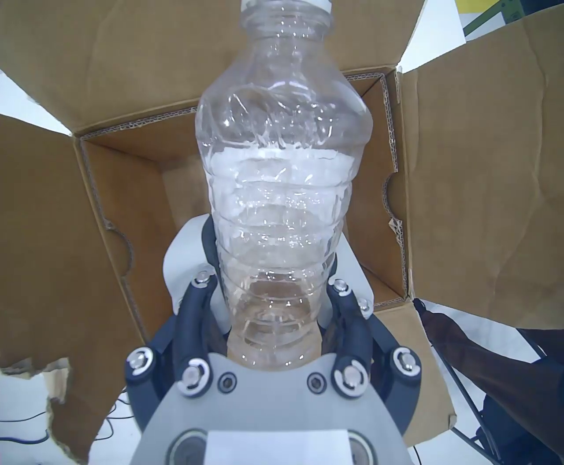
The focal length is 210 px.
For the log: distance between the bottle at (282, 185) and pixel (167, 353)?
0.073 m.
How far is pixel (234, 197) to pixel (191, 186)?
0.294 m.
Is it more than 0.038 m from the camera to the bottle at (282, 185)?
Yes.
Quick one: pixel (191, 186) or pixel (167, 353), which is farther out from the camera?
Pixel (191, 186).
How far is pixel (390, 442) from where the picture was taken?
0.049 m.
Which of pixel (236, 138) and pixel (111, 430) is the camera farther from?
Pixel (111, 430).
